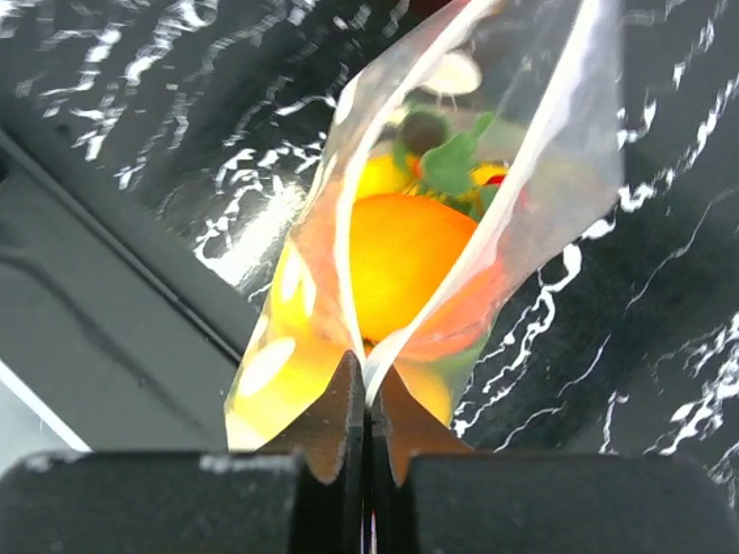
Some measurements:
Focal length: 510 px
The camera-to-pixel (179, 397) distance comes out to 36.8 centimeters.
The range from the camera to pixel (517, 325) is 35.3 centimeters.
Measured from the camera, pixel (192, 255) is 37.7 centimeters away.
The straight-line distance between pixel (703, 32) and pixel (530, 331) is 23.7 centimeters.
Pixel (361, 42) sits 37.3 centimeters from the camera.
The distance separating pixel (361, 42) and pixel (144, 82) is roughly 16.5 centimeters.
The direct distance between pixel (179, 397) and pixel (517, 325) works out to 24.6 centimeters.
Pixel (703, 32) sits 35.2 centimeters from the camera.
